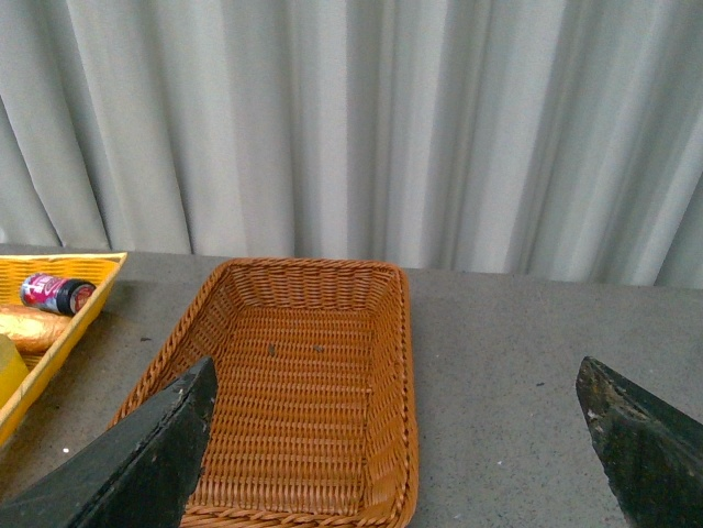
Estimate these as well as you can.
### From this vantage point, how far off is the spot at column 393, row 270 (inches)? Tell me briefly.
About 21.9 inches from the camera.

### distance from camera to the spot at column 18, row 81 (inches)? Tell me briefly.
22.6 inches.

### Give me the depth of the spot at column 143, row 304. (in inches) Tell me briefly.
About 23.8 inches.

### How far from the camera would you say the spot at column 277, row 408 is (inches)? Tell me briefly.
I'd say 16.9 inches.

### How far away from the viewer does the spot at column 312, row 464 sit (inches)? Tell me briefly.
14.9 inches, roughly.

